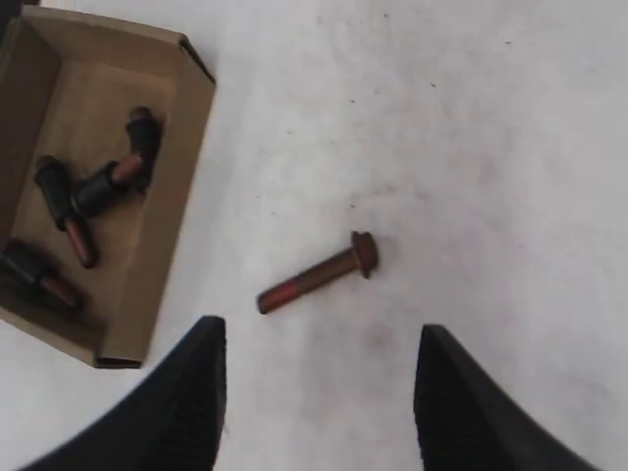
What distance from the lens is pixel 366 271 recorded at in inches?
9.54

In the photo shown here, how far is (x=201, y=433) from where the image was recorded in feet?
0.328

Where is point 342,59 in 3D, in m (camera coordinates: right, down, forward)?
(0.016, -0.088, 0.274)

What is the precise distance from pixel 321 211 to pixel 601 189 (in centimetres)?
13.3

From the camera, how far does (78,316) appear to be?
287 mm

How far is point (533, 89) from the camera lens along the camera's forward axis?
240 millimetres

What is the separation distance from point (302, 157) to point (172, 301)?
0.354ft

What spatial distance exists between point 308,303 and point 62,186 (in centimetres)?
16.8

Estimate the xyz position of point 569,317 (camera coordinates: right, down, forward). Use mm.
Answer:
(111, 45, 213)

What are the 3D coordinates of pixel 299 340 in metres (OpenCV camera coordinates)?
(-0.008, 0.065, 0.252)

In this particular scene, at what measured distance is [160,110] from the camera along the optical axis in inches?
11.92

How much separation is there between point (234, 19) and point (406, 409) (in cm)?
24.0

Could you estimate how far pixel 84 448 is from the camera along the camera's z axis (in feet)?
0.238

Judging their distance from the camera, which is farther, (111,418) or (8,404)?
(8,404)

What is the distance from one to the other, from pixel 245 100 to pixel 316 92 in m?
0.042

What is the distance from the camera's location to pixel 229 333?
0.261 m

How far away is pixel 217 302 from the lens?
0.263m

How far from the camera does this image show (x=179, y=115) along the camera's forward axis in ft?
0.852

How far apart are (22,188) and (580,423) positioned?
33.8 centimetres

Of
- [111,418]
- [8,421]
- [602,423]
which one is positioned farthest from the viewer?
[8,421]

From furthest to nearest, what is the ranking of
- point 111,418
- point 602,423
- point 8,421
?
point 8,421 > point 602,423 > point 111,418

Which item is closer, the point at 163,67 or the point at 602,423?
the point at 602,423
